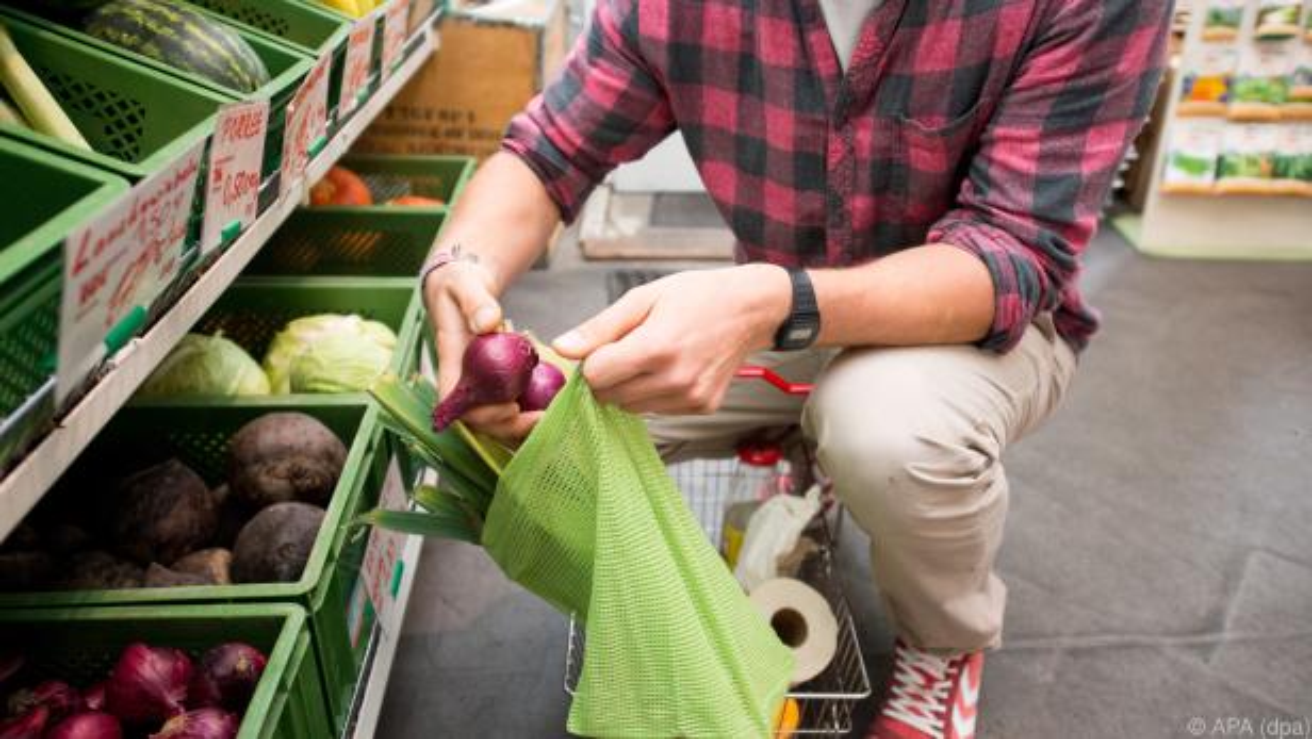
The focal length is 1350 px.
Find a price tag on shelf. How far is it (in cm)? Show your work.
Position in the image: (122, 267)
Edge pixels: (56, 399), (197, 145)
Span in the image = √((197 − 56)² + (399 − 145)²) = 291 px
Real span ≈ 25.5 cm
Distance from the camera = focal length × real span ÷ span in the image = 1350 × 25.5 ÷ 291 = 118.3 cm
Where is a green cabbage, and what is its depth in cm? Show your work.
Position in the image: (205, 371)
Edge pixels: (148, 378), (260, 369)
Span in the image = √((260 − 148)² + (378 − 369)²) = 112 px
Real span ≈ 14.9 cm
Distance from the camera = focal length × real span ÷ span in the image = 1350 × 14.9 ÷ 112 = 179.6 cm
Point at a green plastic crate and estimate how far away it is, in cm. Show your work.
Position in the image: (352, 243)
Edge pixels: (256, 256), (437, 233)
Span in the image = √((437 − 256)² + (256 − 233)²) = 182 px
Real span ≈ 30.4 cm
Distance from the camera = focal length × real span ÷ span in the image = 1350 × 30.4 ÷ 182 = 225.5 cm
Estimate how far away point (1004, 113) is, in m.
1.48
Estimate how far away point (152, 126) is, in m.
1.41
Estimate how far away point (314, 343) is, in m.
1.87
